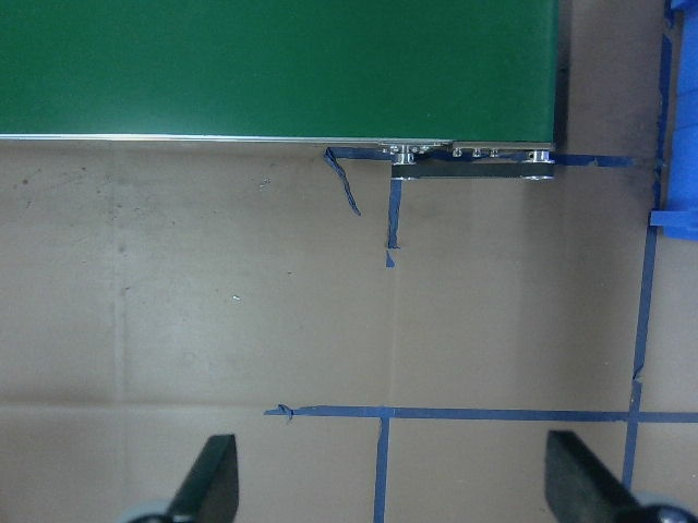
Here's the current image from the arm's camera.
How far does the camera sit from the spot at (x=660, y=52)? ~0.452 m.
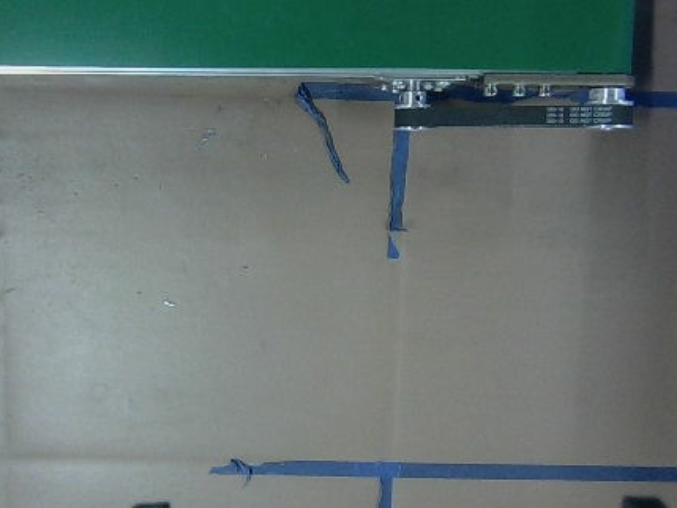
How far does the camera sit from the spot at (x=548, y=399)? ~0.476 m.
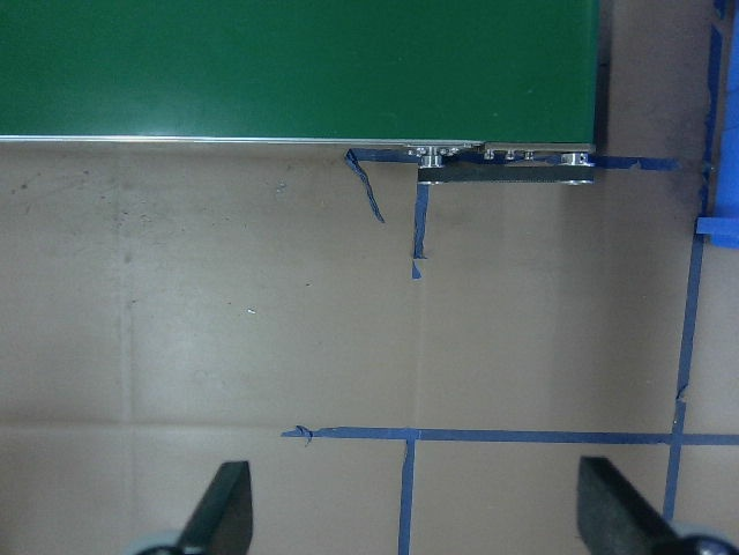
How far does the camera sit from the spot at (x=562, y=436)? ~0.480 m.
